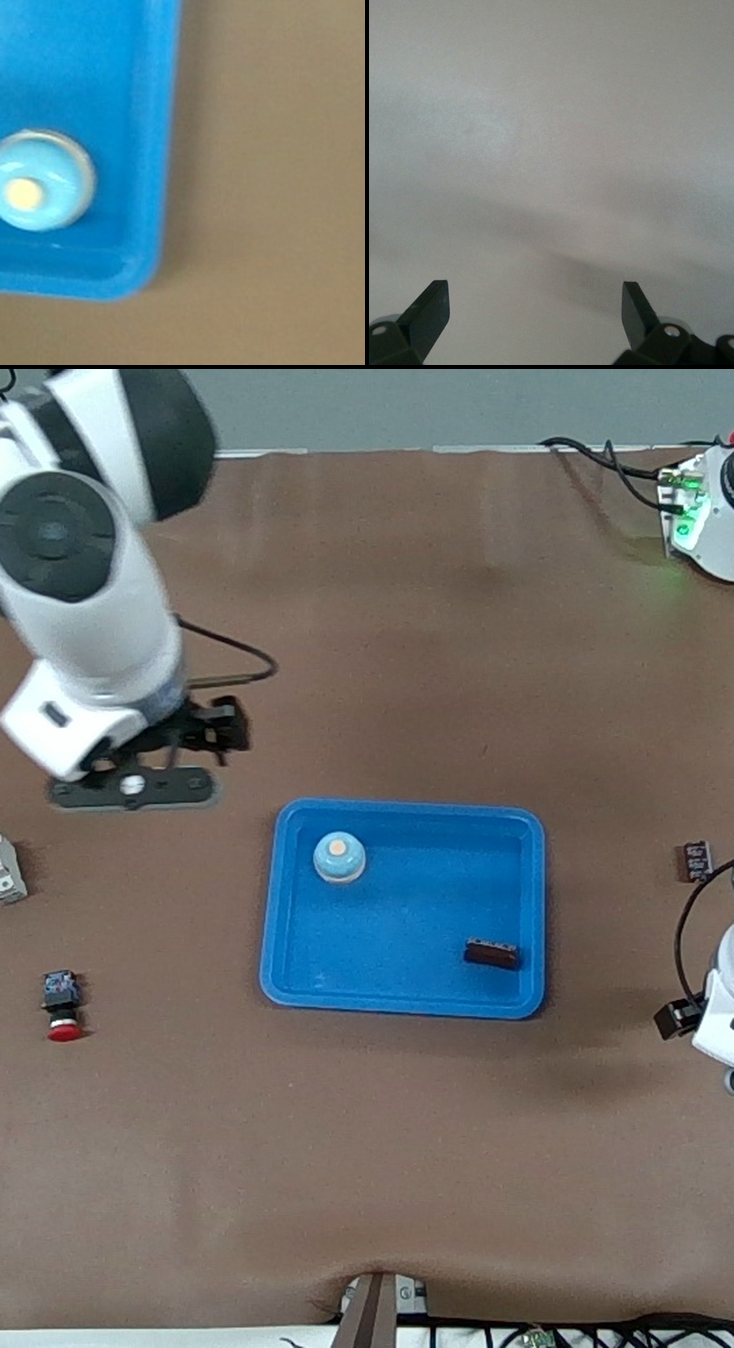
How far does the camera sit from the bell at x=35, y=179? Roughly is fine. Spell it out.
Answer: Forty-four centimetres.
In this photo, does the spot at x=278, y=210 lie less than 100 centimetres from the point the shot was taken from?
Answer: Yes.
From this vantage point, how far off is the spot at x=270, y=185? Roughly is fine. Spell it out.
Answer: Forty-seven centimetres.
